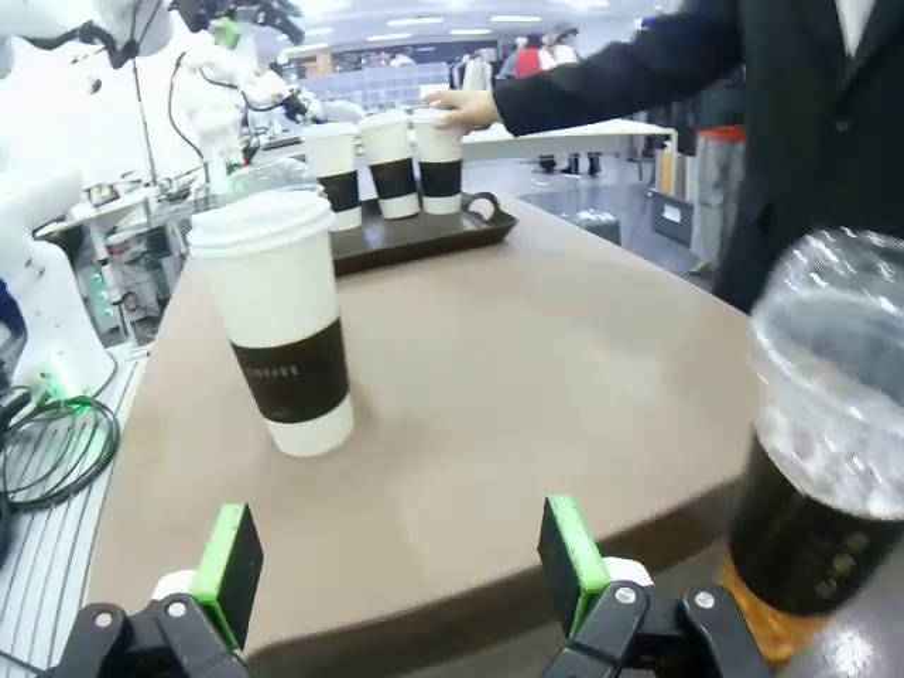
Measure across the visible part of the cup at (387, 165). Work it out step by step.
Physical span ≈ 6.6 cm
Endpoints: (370, 168), (411, 161)
Apparent span = sqrt((411 - 370)^2 + (168 - 161)^2) = 42 px
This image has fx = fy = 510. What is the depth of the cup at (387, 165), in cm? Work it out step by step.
Depth = focal length * physical span / apparent span = 510 * 6.6 / 42 = 80.1 cm
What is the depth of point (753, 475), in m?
0.15
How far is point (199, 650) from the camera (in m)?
0.08
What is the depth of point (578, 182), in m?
4.90
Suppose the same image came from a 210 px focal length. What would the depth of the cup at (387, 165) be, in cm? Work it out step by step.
Depth = focal length * physical span / apparent span = 210 * 6.6 / 42 = 33.0 cm
